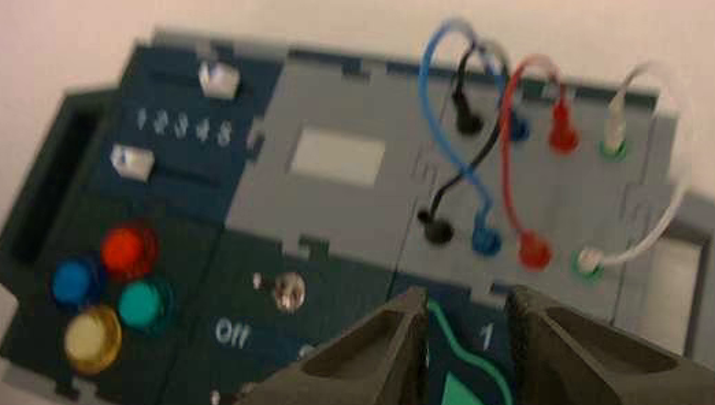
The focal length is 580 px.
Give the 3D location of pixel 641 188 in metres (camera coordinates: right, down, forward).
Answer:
(0.125, -0.006, 0.242)

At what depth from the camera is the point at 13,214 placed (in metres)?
0.371

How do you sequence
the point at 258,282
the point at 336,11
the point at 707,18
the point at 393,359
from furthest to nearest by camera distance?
the point at 336,11 > the point at 707,18 > the point at 258,282 > the point at 393,359

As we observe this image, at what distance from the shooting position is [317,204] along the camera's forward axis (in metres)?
0.300

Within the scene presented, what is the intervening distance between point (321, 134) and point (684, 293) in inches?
8.17

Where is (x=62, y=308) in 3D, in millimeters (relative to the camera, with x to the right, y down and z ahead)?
(-155, 57, 333)

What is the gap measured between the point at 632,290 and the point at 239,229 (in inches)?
7.62

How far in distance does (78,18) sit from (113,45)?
0.056 metres

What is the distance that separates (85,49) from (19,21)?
0.094 meters

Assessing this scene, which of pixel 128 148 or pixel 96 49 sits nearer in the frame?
pixel 128 148

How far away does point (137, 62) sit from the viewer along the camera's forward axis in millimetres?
375

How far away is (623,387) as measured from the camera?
0.078 m

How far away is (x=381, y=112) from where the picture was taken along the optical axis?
302 millimetres

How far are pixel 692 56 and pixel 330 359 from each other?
0.338m

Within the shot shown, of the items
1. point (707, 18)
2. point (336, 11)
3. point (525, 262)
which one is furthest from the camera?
point (336, 11)

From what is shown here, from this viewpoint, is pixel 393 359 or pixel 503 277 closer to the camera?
pixel 393 359

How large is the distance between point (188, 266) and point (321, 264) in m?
0.075

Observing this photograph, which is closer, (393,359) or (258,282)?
(393,359)

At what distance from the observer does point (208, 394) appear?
28.9cm

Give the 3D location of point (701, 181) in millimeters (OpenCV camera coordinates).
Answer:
(198, -12, 311)

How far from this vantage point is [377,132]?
0.984ft

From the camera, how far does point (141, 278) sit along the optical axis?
0.321 meters

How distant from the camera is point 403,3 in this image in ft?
1.397
